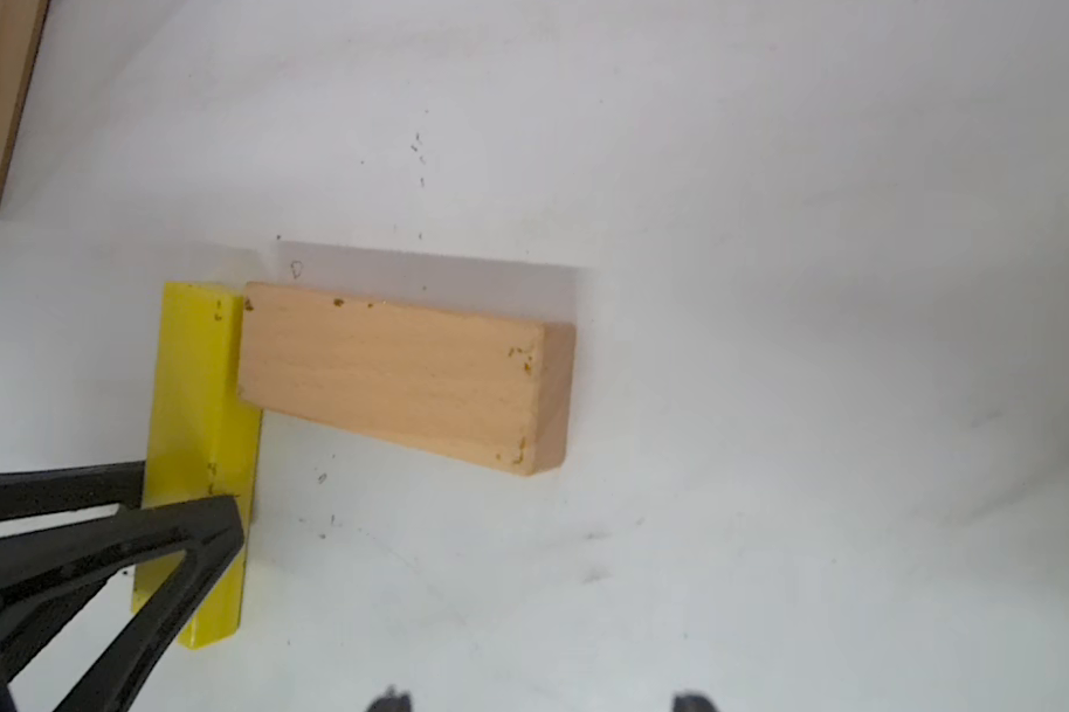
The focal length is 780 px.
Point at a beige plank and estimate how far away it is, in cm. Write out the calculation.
Location: (446, 382)
Endpoints: (395, 442), (415, 306)
Size in pixels = √((415 − 395)² + (442 − 306)²) = 137 px
Real size ≈ 2.8 cm
Depth = focal length × real size / size in pixels = 780 × 2.8 / 137 = 15.9 cm
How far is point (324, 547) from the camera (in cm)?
20.2
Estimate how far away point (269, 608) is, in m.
0.212
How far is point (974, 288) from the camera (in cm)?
13.0
